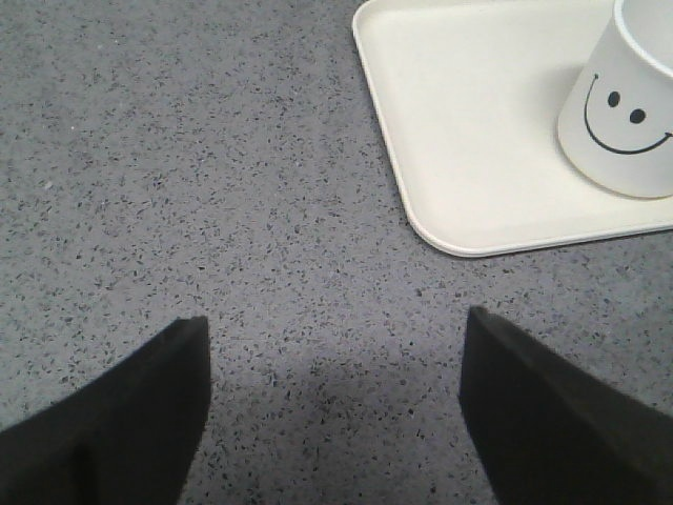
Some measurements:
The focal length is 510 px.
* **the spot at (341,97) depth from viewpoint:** 13.6 in.
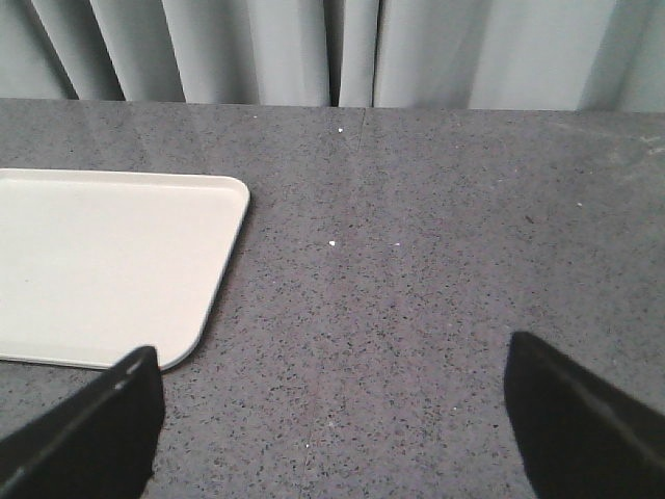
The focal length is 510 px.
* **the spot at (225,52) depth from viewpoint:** 24.9 in.
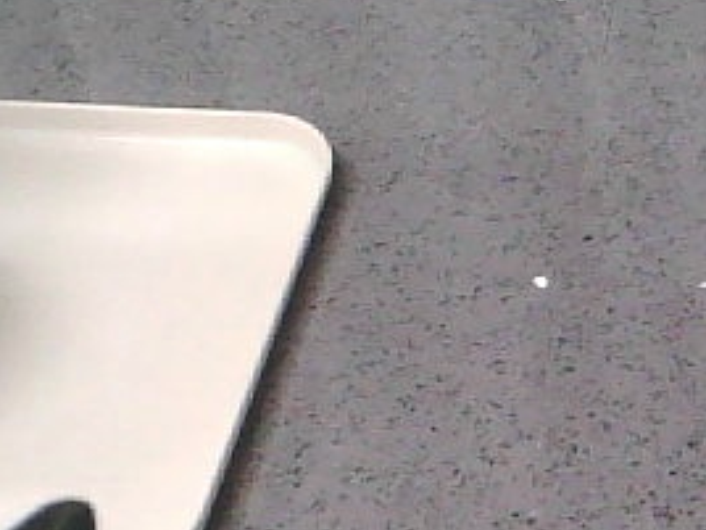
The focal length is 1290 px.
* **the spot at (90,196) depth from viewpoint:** 20.5 in.
